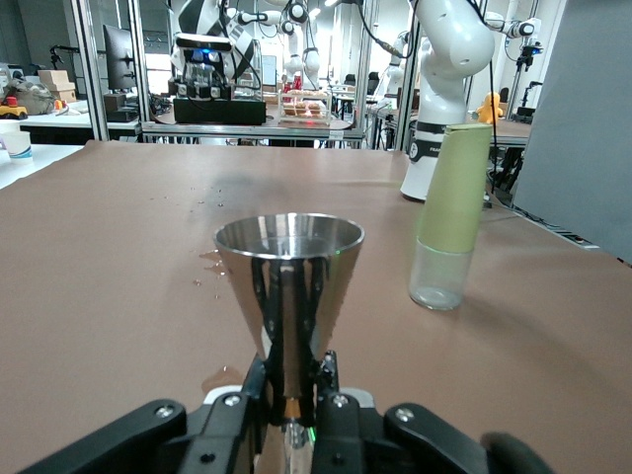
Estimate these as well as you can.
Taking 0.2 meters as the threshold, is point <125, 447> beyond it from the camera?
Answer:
no
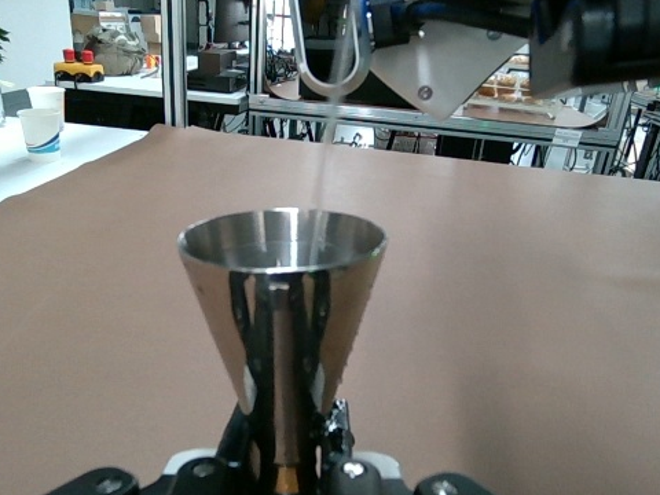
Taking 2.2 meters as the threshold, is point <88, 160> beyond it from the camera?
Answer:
no
